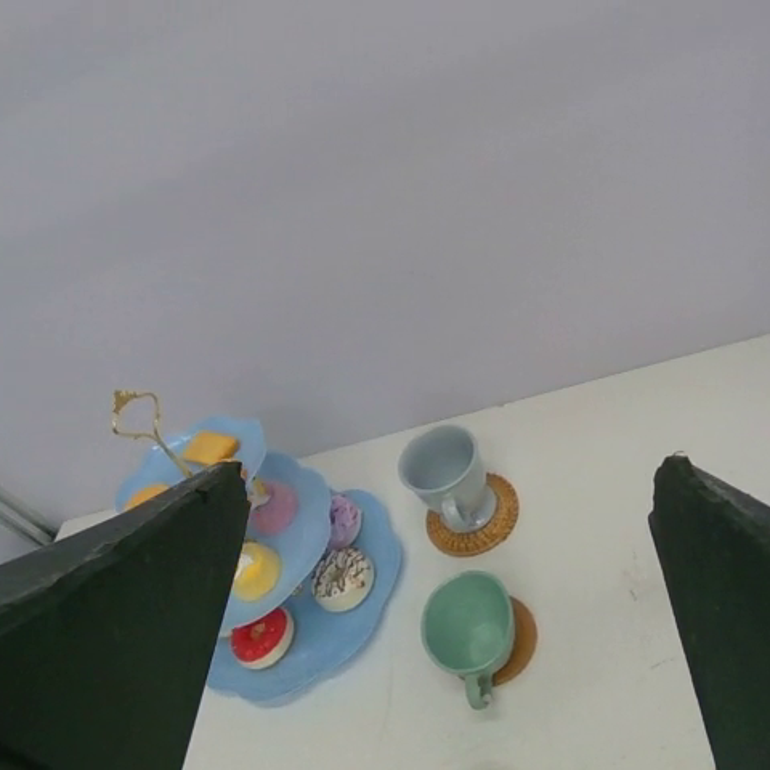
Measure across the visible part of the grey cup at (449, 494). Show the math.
True size ≈ 11.2 cm
Opposite edges: (428, 430), (462, 532)
Size in the image = √((462 - 428)² + (532 - 430)²) = 108 px
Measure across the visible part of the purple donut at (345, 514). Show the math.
True size ≈ 5.8 cm
Opposite edges: (344, 496), (344, 547)
Size in the image = 547 - 496 = 51 px
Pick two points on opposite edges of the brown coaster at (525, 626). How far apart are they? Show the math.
True size ≈ 6.7 cm
Opposite edges: (510, 679), (527, 607)
Size in the image = √((527 - 510)² + (679 - 607)²) = 74 px
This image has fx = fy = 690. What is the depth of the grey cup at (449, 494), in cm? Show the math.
Distance = focal length · true size / size in the image = 690 · 11.2 / 108 = 71.6 cm
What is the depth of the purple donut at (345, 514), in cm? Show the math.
Distance = focal length · true size / size in the image = 690 · 5.8 / 51 = 78.5 cm
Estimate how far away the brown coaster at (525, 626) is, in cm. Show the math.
Distance = focal length · true size / size in the image = 690 · 6.7 / 74 = 62.5 cm
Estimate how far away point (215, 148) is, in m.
0.625
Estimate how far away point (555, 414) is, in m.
0.819
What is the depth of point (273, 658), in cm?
70.8
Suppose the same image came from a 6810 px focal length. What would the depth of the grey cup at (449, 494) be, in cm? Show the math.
Distance = focal length · true size / size in the image = 6810 · 11.2 / 108 = 706.2 cm
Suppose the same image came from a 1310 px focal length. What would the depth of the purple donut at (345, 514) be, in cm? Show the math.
Distance = focal length · true size / size in the image = 1310 · 5.8 / 51 = 149.0 cm
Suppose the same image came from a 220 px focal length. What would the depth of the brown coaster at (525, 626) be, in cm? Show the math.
Distance = focal length · true size / size in the image = 220 · 6.7 / 74 = 19.9 cm
